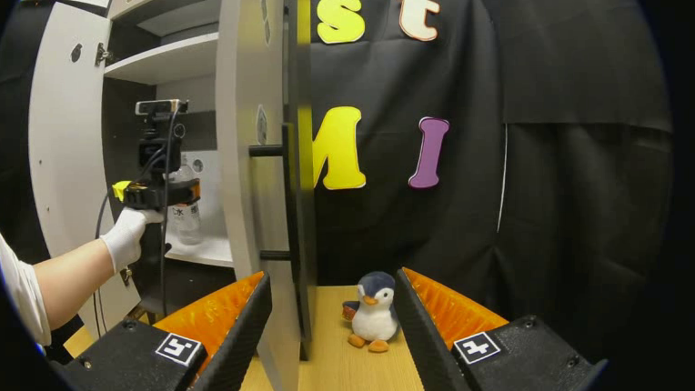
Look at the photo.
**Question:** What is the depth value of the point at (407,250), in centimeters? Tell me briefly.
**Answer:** The depth is 114.6 centimeters.

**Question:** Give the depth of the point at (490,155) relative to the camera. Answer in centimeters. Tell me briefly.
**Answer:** Maybe 103.1 centimeters.

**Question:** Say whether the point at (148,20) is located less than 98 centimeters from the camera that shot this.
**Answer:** Yes.

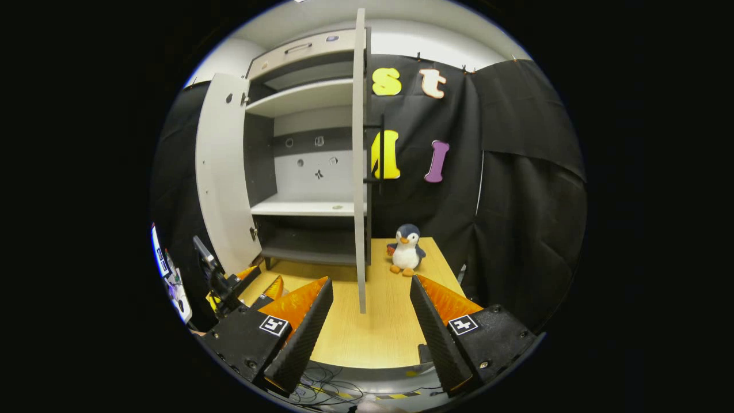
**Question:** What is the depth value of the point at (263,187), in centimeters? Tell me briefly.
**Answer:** The depth is 72.7 centimeters.

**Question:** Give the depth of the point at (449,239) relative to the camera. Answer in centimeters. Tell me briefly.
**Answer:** Maybe 122.7 centimeters.

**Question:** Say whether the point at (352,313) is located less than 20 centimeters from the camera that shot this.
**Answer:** No.

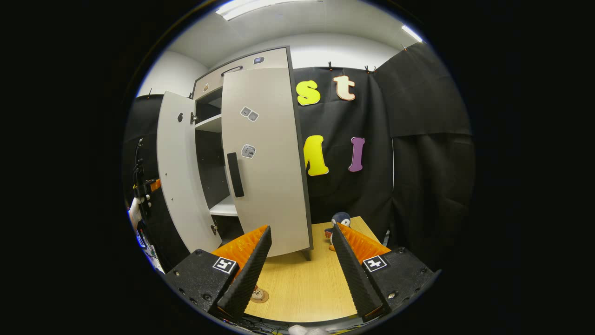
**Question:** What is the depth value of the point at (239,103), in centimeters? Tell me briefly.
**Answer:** The depth is 38.6 centimeters.

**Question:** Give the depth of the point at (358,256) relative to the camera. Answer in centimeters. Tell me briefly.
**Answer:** Maybe 8.3 centimeters.

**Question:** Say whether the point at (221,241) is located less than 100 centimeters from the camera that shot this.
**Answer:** Yes.

